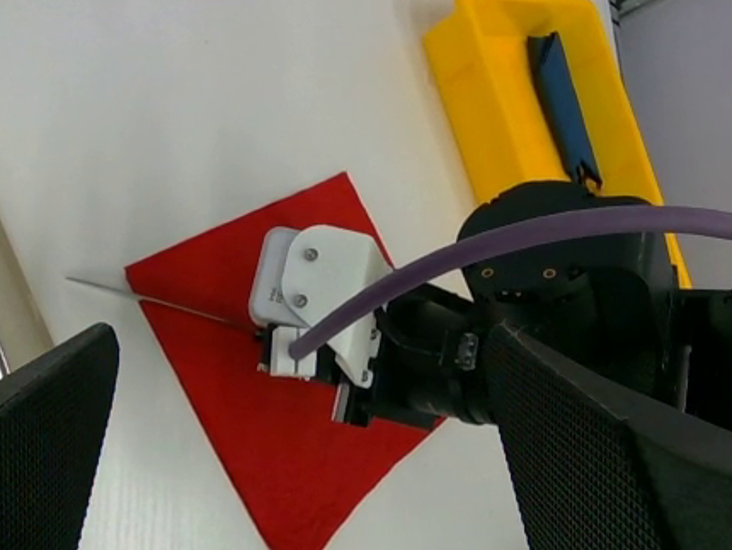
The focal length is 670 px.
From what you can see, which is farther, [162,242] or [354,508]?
[354,508]

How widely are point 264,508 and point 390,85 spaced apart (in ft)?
1.149

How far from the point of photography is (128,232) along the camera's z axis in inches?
14.67

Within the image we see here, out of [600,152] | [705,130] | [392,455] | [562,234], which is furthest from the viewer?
[705,130]

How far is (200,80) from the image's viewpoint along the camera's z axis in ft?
1.408

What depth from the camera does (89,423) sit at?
0.130 metres

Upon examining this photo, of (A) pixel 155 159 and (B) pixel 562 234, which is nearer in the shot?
(B) pixel 562 234

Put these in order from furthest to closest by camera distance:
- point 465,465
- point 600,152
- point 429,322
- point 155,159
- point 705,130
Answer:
point 705,130
point 600,152
point 465,465
point 155,159
point 429,322

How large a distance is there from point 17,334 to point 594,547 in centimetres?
29.5

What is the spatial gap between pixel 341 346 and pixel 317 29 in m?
0.320

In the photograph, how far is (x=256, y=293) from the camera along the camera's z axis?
0.881 ft

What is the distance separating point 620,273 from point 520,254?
32 millimetres

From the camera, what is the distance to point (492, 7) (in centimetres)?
62.0

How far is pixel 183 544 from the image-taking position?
355mm

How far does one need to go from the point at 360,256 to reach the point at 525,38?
542 millimetres

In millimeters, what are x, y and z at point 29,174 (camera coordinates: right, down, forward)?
(-179, -53, 341)

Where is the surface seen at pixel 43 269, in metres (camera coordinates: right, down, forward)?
(-0.168, -0.003, 0.335)

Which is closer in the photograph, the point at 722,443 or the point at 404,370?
the point at 722,443

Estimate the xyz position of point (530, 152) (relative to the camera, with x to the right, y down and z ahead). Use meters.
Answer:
(0.164, -0.123, 0.684)

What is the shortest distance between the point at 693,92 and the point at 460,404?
2.532 ft

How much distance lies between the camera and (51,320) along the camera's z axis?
33.3cm

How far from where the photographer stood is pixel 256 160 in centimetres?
44.7

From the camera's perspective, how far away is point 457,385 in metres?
0.304
